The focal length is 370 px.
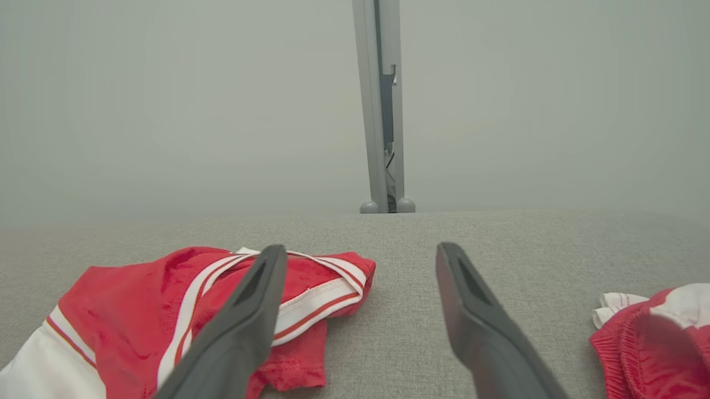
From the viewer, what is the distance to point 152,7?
65.6 cm

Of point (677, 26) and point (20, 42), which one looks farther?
point (20, 42)

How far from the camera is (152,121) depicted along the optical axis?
749 mm

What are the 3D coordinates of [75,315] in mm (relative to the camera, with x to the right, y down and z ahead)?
(-193, 80, 248)

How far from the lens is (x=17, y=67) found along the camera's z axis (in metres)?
0.718

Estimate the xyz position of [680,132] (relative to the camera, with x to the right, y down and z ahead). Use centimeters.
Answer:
(57.5, -11.9, 64.5)

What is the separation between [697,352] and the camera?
0.201 m

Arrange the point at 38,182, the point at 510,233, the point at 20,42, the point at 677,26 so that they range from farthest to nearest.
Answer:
the point at 38,182, the point at 20,42, the point at 677,26, the point at 510,233

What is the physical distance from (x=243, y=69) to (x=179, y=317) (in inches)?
22.36

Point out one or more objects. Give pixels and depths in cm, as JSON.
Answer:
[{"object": "garment", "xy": [130, 312], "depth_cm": 23.1}]

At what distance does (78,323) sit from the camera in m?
0.242

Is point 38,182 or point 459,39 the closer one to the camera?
point 459,39

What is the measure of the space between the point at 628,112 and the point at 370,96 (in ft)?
1.478

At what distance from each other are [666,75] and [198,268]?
29.96 inches

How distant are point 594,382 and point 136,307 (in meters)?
0.297

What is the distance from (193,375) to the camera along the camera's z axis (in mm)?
63

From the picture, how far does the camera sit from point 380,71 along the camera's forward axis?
0.680 meters

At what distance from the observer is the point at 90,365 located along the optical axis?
0.232 metres
